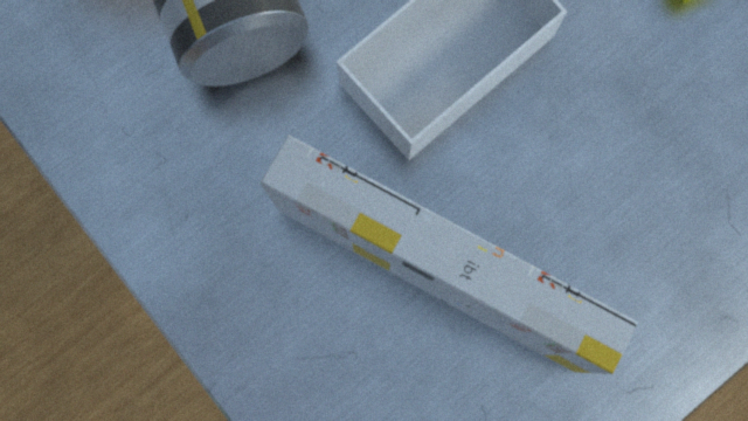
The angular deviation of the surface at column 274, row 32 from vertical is 0 deg.
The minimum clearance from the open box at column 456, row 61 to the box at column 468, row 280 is 31 mm.
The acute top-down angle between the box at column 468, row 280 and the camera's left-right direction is 29 deg.
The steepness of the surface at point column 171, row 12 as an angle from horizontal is 51 deg.
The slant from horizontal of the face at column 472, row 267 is 0 deg.
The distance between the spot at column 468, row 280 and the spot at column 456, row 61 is 139 mm.
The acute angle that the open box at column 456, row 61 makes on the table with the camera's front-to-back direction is 50 deg.
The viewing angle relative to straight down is 10 deg.
